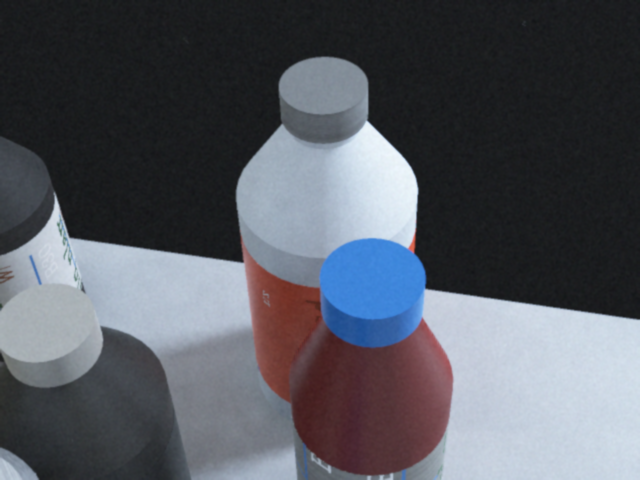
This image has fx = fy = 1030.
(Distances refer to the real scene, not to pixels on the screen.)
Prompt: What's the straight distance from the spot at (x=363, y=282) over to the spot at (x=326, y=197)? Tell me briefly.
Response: Somewhere around 7.0 centimeters.

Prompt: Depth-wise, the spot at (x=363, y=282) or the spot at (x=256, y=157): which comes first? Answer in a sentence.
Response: The spot at (x=363, y=282) is closest.

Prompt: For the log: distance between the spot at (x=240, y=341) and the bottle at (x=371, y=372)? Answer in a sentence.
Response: The distance is about 18.8 centimeters.

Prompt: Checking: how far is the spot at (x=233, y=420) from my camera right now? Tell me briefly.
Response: Around 45.0 centimeters.

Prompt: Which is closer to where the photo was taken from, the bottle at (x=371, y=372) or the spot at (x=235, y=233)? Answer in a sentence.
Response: The nearer one is the bottle at (x=371, y=372).

